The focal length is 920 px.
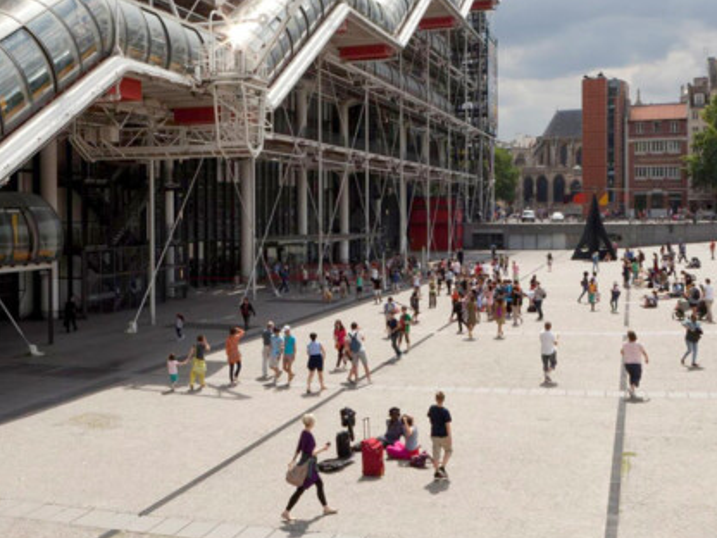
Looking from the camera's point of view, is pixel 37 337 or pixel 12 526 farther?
pixel 37 337

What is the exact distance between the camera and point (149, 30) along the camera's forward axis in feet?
67.6

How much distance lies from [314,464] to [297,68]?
1956cm

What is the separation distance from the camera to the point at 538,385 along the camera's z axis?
18.6m

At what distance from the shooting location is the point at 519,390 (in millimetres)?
18086

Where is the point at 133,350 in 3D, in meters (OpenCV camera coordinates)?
(-5.44, 1.99, 22.02)

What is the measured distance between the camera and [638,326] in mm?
27689

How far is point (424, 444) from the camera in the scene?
1391 cm

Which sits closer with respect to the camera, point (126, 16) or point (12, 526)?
point (12, 526)

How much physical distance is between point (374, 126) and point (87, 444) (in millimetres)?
44750

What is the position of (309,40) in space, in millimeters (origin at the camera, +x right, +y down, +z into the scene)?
(-1580, -7391, 29552)

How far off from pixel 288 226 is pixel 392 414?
3542 cm

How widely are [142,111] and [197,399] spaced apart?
10.3 metres

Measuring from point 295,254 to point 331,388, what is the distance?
87.2 ft

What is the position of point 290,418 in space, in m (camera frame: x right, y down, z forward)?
(-1.15, 2.48, 15.51)

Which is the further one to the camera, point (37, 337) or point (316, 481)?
point (37, 337)

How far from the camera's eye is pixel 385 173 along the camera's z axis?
52922mm

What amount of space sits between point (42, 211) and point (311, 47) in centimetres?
1146

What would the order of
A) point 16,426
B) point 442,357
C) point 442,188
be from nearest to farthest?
point 16,426 → point 442,357 → point 442,188

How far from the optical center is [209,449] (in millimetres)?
13346

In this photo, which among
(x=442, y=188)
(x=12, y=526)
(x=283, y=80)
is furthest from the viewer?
(x=442, y=188)

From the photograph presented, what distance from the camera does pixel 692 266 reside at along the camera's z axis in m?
43.8

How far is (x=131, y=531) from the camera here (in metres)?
9.82
